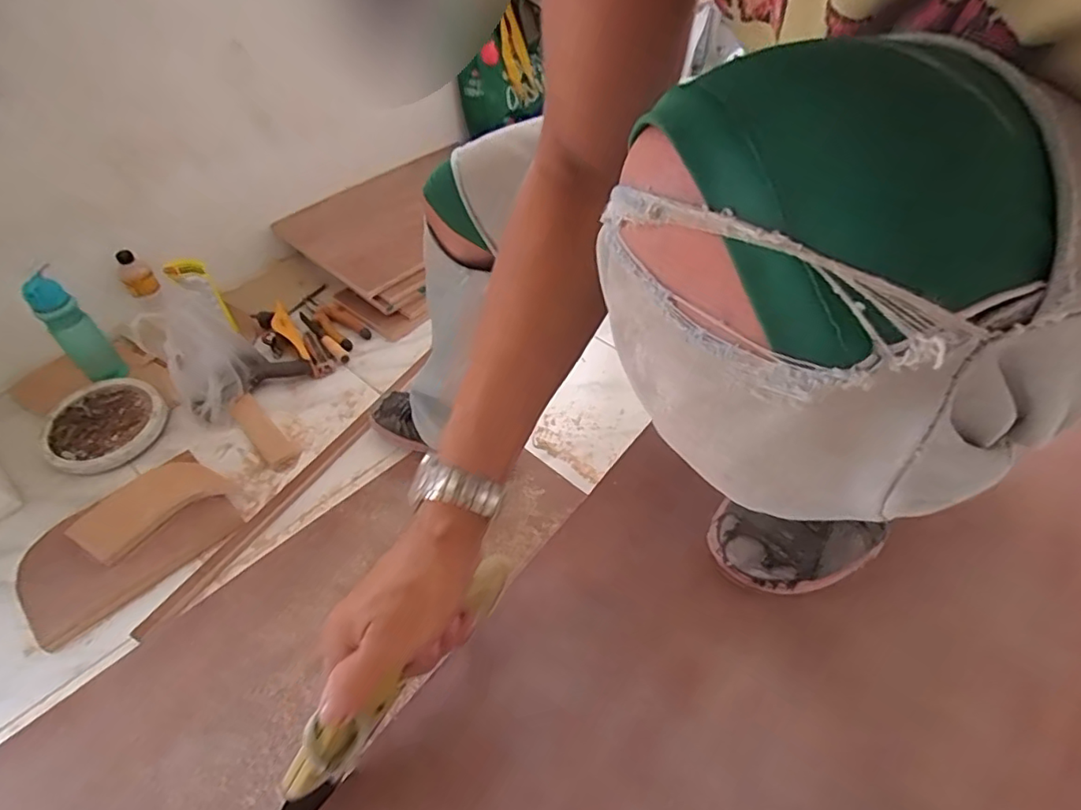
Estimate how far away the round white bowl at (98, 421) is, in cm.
103.7
